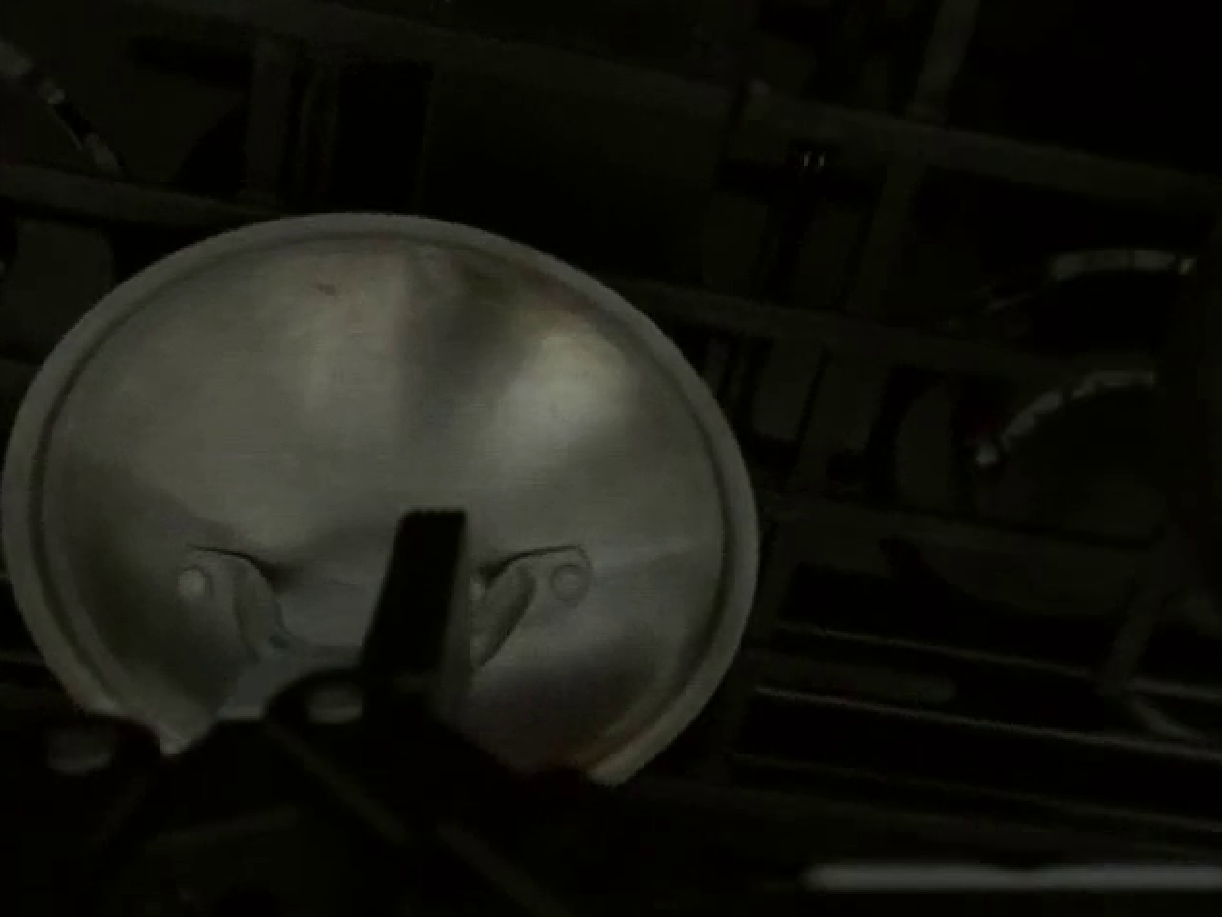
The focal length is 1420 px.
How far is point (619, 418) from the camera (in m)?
0.358
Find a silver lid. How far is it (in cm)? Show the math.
Position in the image: (350, 370)
Edge pixels: (5, 462), (752, 515)
Apparent size = √((752 - 5)² + (515 - 462)²) = 749 px
True size ≈ 19.1 cm
Distance from the camera = focal length · true size / apparent size = 1420 · 19.1 / 749 = 36.2 cm
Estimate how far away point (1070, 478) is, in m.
0.404
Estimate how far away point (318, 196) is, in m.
0.359
